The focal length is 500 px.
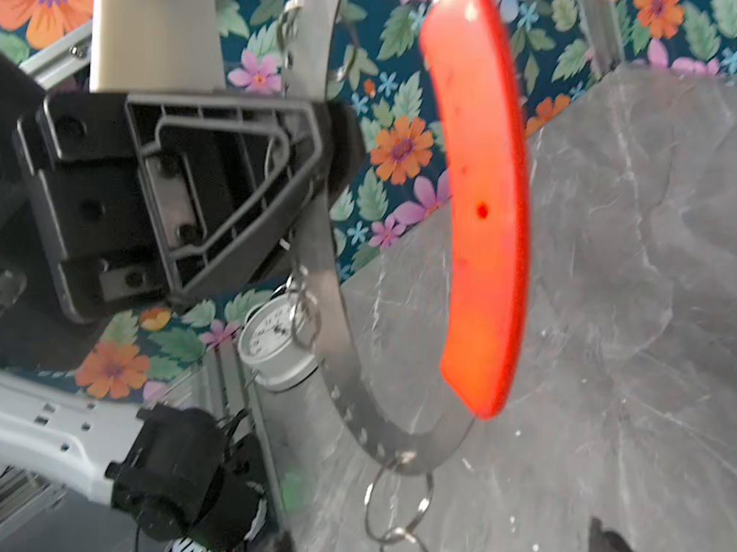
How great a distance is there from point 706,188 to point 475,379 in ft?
1.731

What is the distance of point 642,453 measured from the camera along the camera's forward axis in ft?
1.163

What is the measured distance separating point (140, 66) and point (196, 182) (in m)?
0.053

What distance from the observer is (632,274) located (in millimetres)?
467

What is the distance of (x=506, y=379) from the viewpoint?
0.316 ft

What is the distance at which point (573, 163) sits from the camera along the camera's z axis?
2.089 feet

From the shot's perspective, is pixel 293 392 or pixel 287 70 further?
pixel 293 392

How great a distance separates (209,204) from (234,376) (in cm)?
57.2

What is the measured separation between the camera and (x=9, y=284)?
0.262 metres

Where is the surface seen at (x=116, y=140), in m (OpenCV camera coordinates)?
(-0.078, -0.041, 0.171)

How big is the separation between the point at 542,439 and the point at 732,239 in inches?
10.13

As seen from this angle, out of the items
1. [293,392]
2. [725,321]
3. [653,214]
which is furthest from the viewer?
[293,392]

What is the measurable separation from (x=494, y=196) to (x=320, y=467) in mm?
483

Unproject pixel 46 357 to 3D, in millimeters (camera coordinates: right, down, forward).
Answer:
(-160, 39, 279)

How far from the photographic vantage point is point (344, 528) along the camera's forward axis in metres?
0.460

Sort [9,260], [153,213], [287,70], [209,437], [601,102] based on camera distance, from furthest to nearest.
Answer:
[601,102] → [209,437] → [9,260] → [153,213] → [287,70]

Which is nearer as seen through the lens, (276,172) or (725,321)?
(276,172)

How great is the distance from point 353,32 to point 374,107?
97 mm

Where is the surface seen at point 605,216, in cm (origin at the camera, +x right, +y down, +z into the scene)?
(27.5, -6.4, 53.8)

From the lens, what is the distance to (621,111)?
2.146 ft

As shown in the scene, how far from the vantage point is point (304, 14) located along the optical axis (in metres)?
0.132

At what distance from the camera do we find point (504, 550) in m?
0.367

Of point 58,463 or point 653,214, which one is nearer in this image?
point 58,463
